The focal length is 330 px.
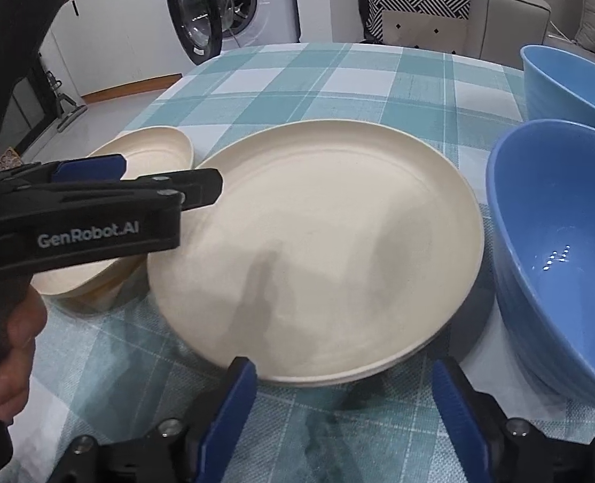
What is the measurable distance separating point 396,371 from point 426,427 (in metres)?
0.034

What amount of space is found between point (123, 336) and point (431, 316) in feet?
0.634

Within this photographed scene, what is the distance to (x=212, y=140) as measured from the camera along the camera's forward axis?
0.319 m

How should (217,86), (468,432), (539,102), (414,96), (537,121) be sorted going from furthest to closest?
1. (217,86)
2. (414,96)
3. (539,102)
4. (537,121)
5. (468,432)

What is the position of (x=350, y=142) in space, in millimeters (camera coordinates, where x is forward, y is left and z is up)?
(249, -40, 79)

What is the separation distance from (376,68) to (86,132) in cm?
193.3

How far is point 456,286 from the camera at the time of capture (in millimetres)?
147

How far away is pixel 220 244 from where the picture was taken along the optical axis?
21.7 centimetres

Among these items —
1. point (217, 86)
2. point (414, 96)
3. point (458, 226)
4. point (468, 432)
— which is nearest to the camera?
point (468, 432)

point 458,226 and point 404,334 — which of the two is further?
point 458,226

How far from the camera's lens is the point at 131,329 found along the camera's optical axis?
19.8 centimetres

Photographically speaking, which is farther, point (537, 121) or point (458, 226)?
point (458, 226)

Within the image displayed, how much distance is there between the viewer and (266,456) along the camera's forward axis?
5.45 inches

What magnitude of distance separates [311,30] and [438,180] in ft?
3.976

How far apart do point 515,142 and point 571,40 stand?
144.9 centimetres

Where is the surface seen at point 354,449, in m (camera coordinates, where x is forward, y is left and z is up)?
(0.134, -0.025, -0.100)

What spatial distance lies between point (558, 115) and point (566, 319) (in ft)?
0.521

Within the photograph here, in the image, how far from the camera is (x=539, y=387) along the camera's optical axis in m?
0.129

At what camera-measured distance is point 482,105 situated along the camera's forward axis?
302 millimetres

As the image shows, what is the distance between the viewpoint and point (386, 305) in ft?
0.558

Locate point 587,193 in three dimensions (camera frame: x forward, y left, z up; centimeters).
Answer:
(14.4, -17.7, 3.7)

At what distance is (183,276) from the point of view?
195 millimetres
